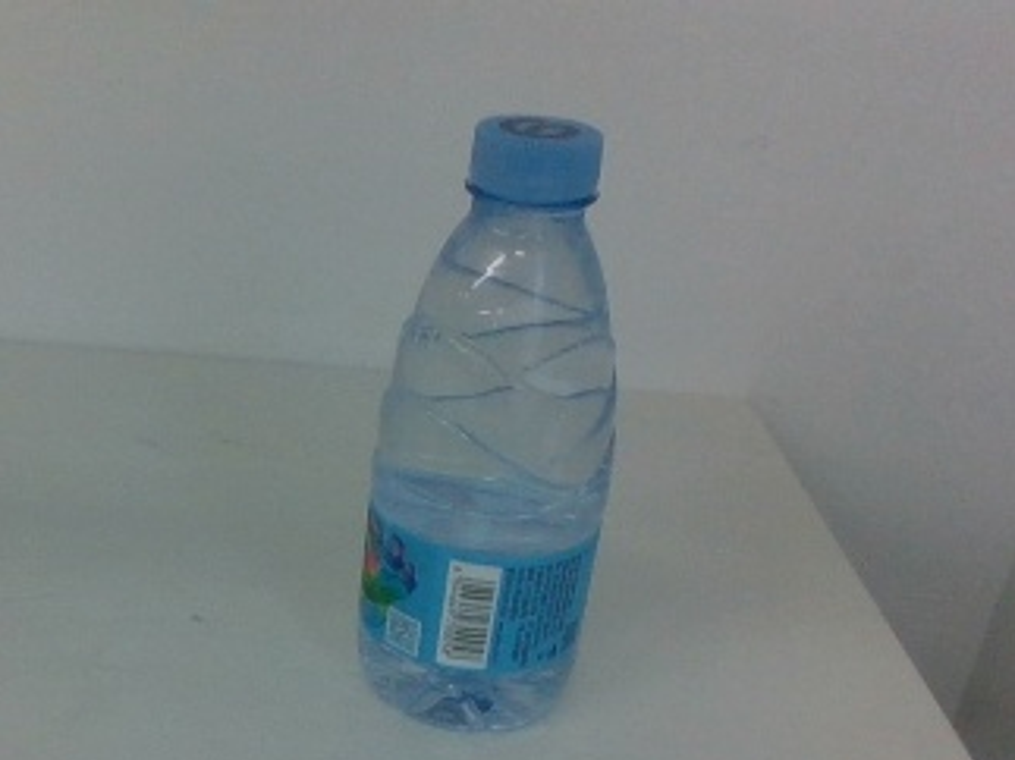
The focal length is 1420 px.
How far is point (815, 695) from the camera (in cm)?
44.8
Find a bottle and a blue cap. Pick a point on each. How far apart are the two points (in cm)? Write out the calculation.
Bottle: at (498, 403), depth ≈ 36.7 cm
Blue cap: at (538, 152), depth ≈ 34.8 cm
Difference in the image plane ≈ 5.9 cm
Depth difference = 36.7 - 34.8 = 1.9 cm
Total distance = √(difference in the image plane² + depth difference²) = √(5.9² + 1.9²) = 6.2 cm
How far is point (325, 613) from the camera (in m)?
0.463
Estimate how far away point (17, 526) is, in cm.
49.3
